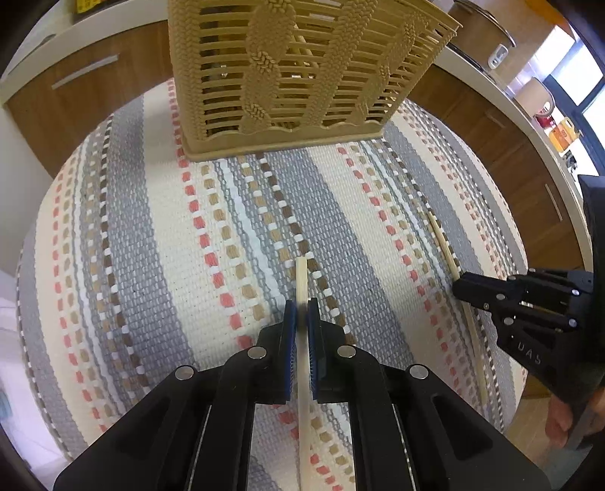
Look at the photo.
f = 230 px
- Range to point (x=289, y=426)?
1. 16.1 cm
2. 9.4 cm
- 2.
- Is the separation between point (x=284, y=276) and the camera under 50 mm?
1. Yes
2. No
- 2.
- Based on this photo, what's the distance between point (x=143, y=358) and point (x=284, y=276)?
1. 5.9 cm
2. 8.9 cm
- 2.
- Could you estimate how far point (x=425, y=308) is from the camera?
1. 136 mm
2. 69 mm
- 1.
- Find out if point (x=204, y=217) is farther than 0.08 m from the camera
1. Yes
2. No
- 1.
